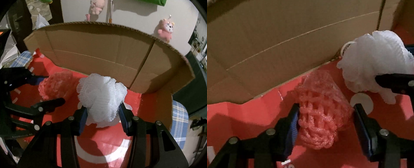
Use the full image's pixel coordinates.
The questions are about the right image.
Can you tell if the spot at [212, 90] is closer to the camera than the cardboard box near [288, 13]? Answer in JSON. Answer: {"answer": false}
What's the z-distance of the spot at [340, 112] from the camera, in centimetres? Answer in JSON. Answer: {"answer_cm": 9.6}
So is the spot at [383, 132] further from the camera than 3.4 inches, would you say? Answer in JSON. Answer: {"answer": false}
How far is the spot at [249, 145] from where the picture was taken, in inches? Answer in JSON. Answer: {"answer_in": 2.7}
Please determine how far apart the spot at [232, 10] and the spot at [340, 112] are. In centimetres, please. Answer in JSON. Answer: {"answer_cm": 11.6}
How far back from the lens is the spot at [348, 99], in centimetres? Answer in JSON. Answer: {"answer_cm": 16.3}
